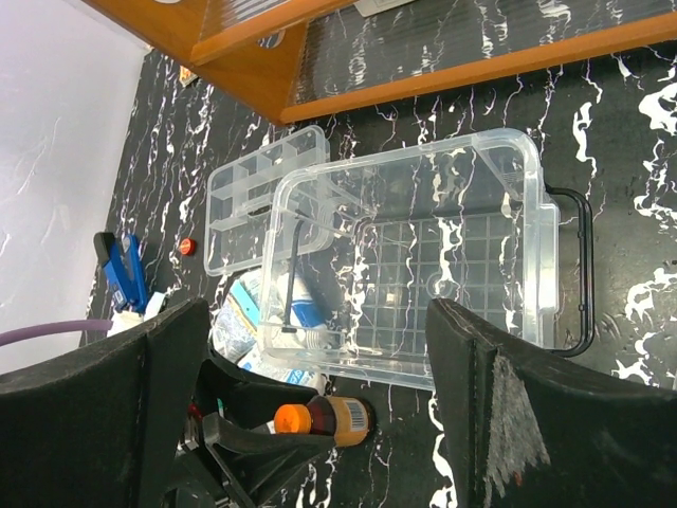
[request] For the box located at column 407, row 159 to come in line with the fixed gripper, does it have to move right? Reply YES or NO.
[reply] NO
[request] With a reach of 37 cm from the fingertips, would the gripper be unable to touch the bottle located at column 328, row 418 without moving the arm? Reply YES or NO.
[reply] NO
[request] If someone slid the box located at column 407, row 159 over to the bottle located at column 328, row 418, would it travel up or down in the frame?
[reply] down
